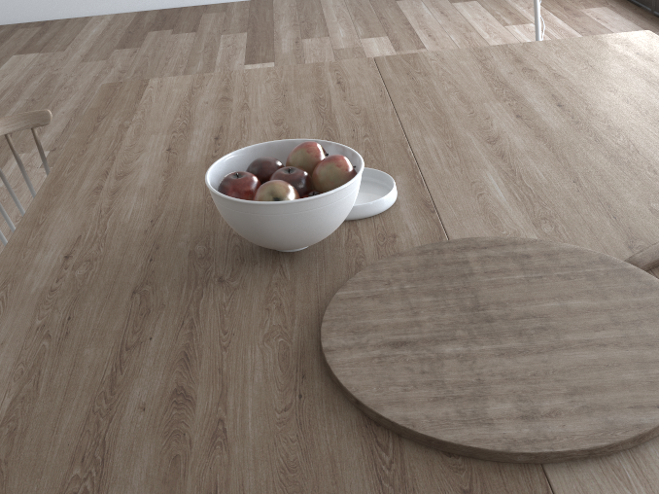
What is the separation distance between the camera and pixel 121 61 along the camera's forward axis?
593 cm

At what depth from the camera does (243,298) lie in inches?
62.4

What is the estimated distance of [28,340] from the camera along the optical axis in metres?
1.51

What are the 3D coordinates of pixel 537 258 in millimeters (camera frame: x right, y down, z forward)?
(378, 19, 1601)

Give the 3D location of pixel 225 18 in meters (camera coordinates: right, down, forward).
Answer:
(-0.85, -1.86, 6.85)

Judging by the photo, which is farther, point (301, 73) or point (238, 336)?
point (301, 73)

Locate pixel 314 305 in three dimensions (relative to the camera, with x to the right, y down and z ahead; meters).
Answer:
(-0.03, 0.10, 1.55)

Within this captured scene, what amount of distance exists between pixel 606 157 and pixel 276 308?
0.93 meters

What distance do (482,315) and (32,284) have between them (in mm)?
870

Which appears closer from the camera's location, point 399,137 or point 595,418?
point 595,418

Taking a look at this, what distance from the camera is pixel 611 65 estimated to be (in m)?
2.61

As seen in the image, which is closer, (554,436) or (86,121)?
(554,436)

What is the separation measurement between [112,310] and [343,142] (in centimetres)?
87

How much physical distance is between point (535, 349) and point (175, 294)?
25.9 inches

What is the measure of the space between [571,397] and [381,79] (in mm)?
1605

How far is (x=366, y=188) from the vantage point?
6.43ft

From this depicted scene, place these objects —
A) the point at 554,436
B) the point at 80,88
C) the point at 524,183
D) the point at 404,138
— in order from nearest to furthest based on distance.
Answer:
the point at 554,436 → the point at 524,183 → the point at 404,138 → the point at 80,88

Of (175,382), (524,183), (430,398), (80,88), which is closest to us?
(430,398)

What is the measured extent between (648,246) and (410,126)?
0.81 meters

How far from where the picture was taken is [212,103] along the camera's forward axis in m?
2.59

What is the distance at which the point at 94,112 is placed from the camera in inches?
103

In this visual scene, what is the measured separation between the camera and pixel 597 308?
1.45m

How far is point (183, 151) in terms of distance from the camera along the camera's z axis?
2258 mm
